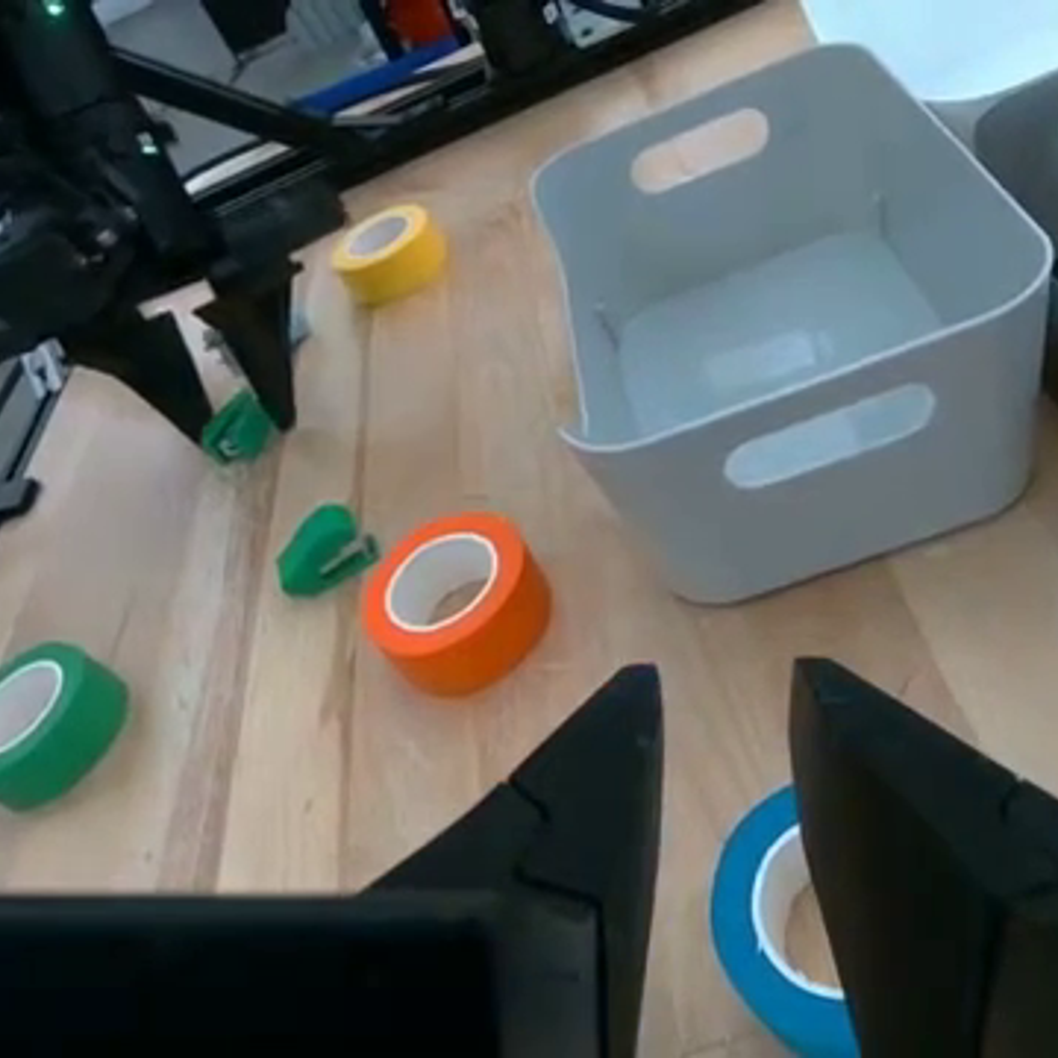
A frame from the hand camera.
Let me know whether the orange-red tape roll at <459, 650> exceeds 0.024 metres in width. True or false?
true
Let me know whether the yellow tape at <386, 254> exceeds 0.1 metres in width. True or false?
false
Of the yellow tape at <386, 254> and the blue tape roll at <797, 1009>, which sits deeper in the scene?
the yellow tape
